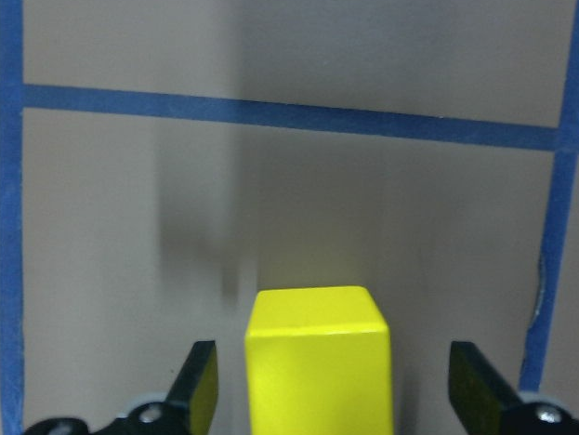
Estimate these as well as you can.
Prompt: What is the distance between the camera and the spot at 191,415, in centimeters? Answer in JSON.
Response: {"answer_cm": 11.6}

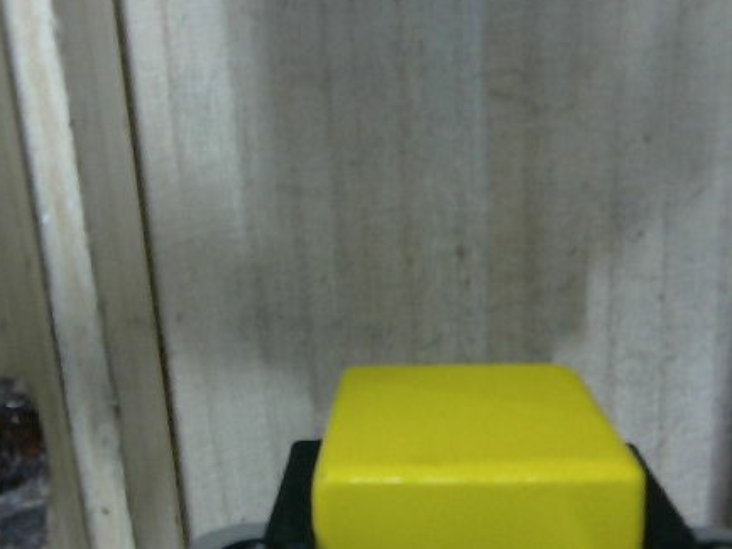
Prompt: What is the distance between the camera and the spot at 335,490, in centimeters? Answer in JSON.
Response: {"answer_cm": 12.0}

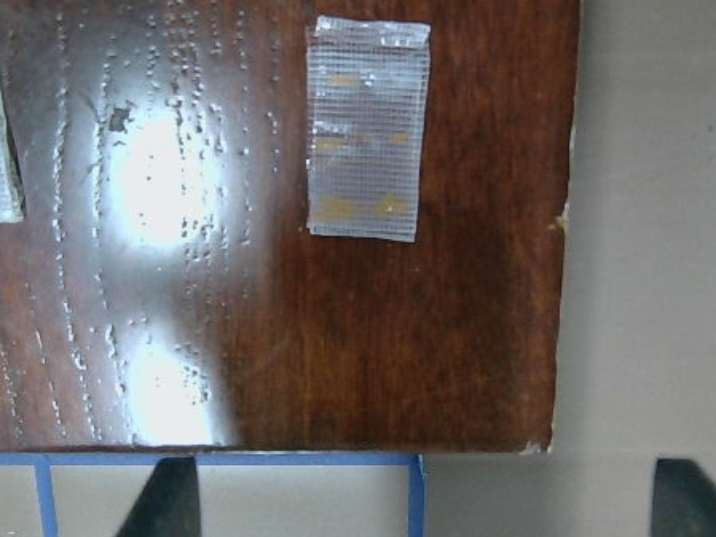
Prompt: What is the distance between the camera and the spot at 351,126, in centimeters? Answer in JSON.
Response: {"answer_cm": 20.6}

